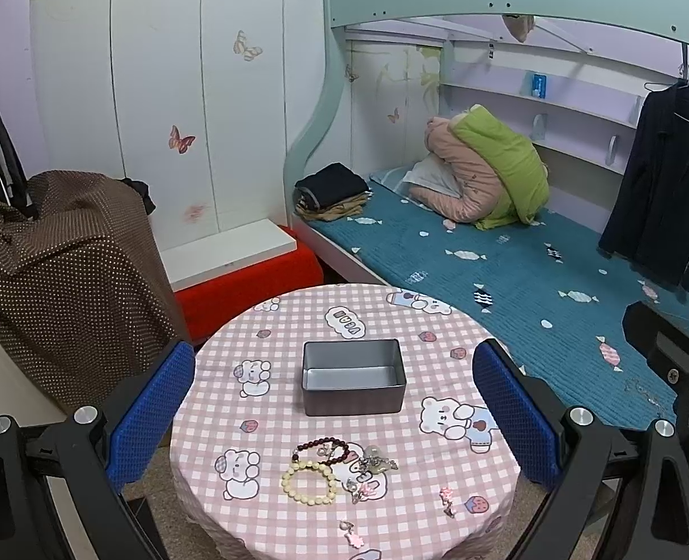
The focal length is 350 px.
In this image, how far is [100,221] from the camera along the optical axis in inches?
28.06

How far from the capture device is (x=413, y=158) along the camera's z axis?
2132 mm

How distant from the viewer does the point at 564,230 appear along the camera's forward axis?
60.74 inches

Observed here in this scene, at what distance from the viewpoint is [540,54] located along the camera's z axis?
54.89 inches

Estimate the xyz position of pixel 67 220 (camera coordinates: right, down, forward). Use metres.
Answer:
(-0.781, -0.146, 0.738)

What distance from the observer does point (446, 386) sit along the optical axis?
52.5 cm

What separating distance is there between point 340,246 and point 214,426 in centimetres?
109.6

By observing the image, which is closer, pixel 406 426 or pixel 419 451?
pixel 419 451

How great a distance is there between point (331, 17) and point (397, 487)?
179.7cm

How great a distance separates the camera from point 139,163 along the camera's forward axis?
4.076 feet

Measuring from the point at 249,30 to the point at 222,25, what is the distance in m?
0.13

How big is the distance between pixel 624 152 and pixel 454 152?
91.6 centimetres

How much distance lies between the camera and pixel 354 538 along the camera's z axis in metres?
0.33

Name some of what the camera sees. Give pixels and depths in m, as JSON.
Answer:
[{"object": "worktop", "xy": [418, 508], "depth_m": 0.364}, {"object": "brown dotted cover", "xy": [72, 276], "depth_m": 0.638}, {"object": "white board", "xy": [225, 245], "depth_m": 1.531}, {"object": "red bench", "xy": [242, 285], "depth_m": 1.426}, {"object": "small charms", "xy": [353, 534], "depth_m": 0.338}, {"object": "rolled pink-and-green quilt", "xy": [492, 174], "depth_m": 1.441}]

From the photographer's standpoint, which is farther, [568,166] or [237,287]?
[568,166]

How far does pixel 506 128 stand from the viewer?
1486 mm

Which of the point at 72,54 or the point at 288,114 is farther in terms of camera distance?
the point at 288,114

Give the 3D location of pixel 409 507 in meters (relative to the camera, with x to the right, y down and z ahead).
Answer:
(0.083, 0.289, 0.366)
